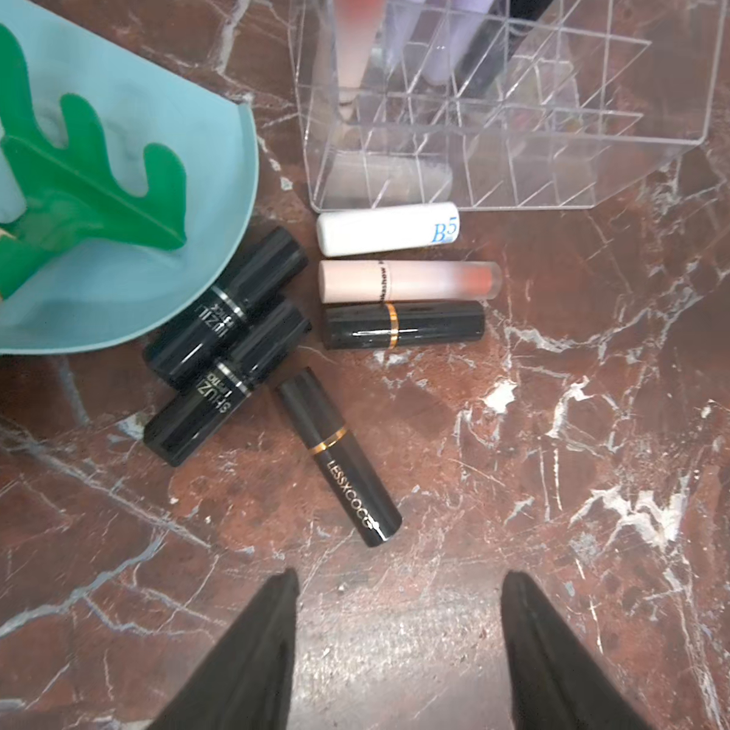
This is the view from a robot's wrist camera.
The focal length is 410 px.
Q: If the photo were cut vertically halfway between the rake near (81, 184) and the white tube near (387, 228), would the white tube near (387, 228) be on the left or right piece? Return JSON.
A: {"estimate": "right"}
Q: If you crop this photo from the top edge downward, is the white tube near (387, 228) the last of the two to be cut away, compared with the dark tube near (340, 457)? Return JSON.
A: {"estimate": "no"}
Q: Filling the blank in 'the white tube near (387, 228) is to the ___ of the rake near (81, 184)', which word makes it false, right or left? Return JSON.
A: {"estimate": "left"}
